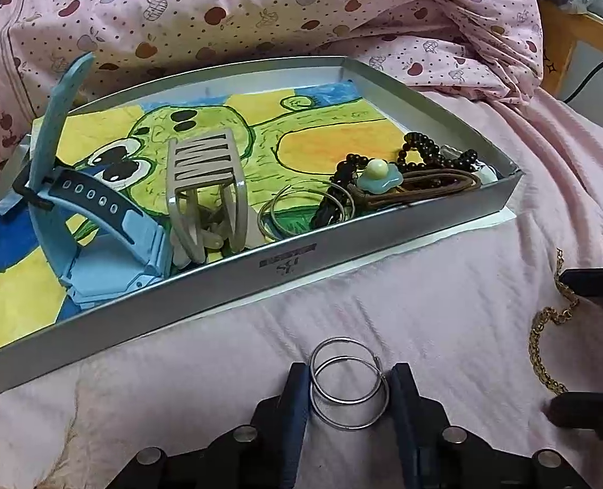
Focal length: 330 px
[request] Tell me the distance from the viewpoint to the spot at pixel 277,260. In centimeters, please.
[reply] 12.5cm
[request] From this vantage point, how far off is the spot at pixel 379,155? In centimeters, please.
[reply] 22.6cm
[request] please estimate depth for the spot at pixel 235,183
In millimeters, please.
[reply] 117mm
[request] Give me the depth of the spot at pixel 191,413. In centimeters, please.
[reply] 10.1cm
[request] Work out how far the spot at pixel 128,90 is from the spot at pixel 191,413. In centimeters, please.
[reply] 28.9cm
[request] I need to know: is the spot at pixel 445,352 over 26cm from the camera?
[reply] no
